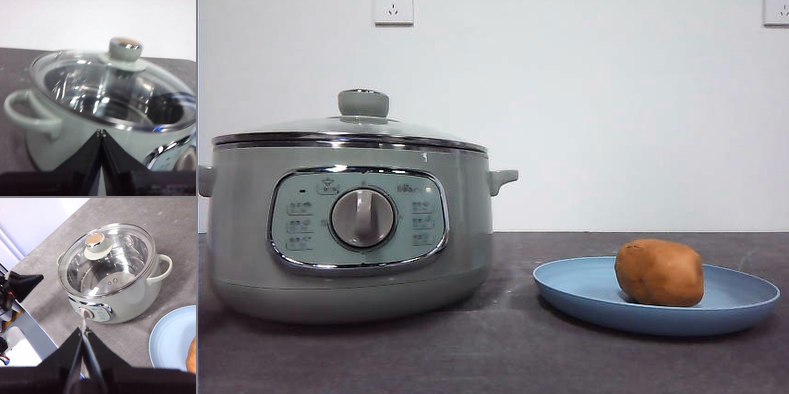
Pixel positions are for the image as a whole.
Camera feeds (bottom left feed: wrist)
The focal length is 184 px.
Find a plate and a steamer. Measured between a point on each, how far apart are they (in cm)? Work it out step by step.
Plate: pixel (170, 337), depth ≈ 40.5 cm
Steamer: pixel (129, 294), depth ≈ 37.9 cm
Gap across the image ≈ 13.4 cm
Depth gap = 40.5 − 37.9 = 2.6 cm
Total distance = √(gap across the image² + depth gap²) = √(13.4² + 2.6²) = 13.6 cm
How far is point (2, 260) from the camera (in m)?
1.47
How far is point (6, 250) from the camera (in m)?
1.45
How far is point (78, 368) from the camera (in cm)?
10.6
